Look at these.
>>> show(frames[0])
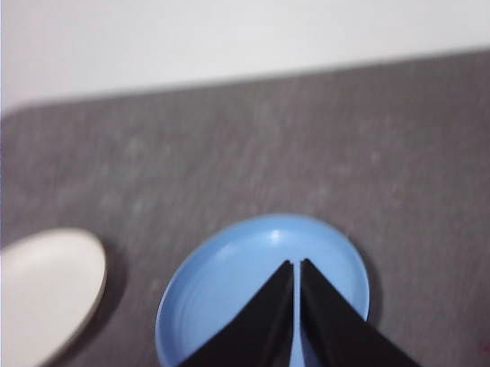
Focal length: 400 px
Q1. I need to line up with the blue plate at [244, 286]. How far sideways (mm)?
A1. 52 mm to the left.

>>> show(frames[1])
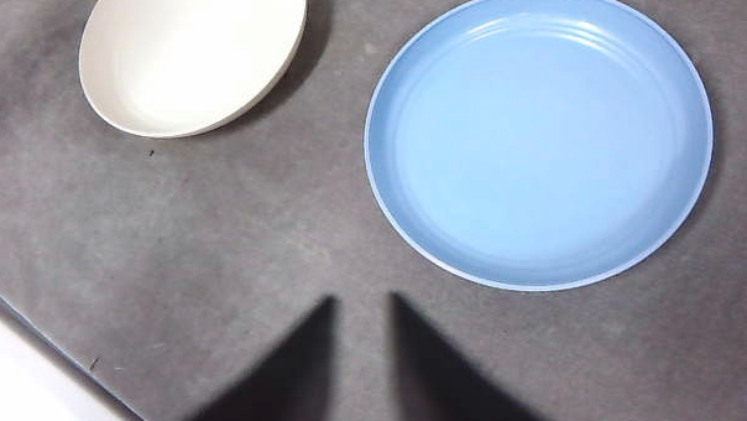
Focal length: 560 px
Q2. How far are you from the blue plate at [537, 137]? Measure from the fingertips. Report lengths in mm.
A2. 263 mm.

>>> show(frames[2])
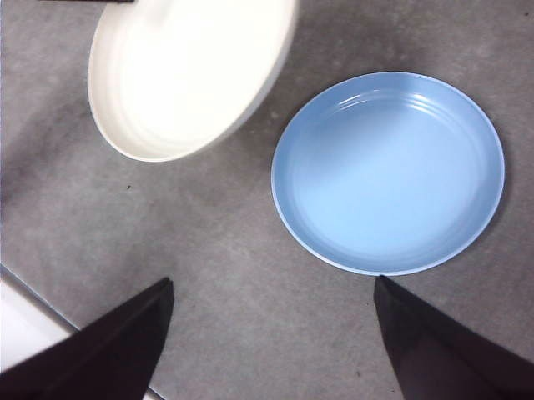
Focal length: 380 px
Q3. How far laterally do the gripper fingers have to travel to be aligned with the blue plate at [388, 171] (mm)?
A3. 108 mm to the right.

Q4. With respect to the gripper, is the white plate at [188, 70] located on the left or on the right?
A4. Left.

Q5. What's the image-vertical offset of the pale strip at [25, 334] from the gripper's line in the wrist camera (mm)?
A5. 210 mm down.

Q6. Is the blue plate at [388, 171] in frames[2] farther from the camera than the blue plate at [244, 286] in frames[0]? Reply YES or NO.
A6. NO.

